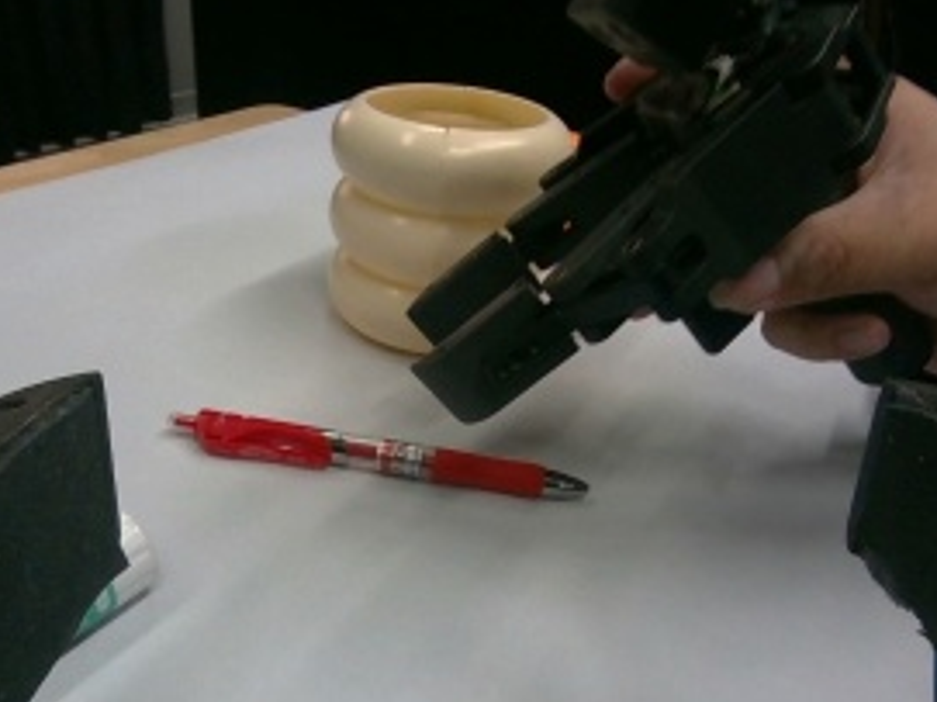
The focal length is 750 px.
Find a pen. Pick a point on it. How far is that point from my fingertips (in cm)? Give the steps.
Where the fingertips would meet: at (475, 423), depth ≈ 11.4 cm
Pen: at (236, 433), depth ≈ 26.5 cm
Ahead = object depth - fingertip depth = 26.5 - 11.4 = 15.1 cm
Right of the fingertips ≈ -7.1 cm
Down from the fingertips ≈ 1.4 cm
Distance = sqrt(ahead^2 + right^2 + down^2) = sqrt(15.1^2 + (-7.1)^2 + 1.4^2) = 16.7 cm
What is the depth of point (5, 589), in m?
0.069
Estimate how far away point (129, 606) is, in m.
0.209
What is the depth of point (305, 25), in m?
1.427
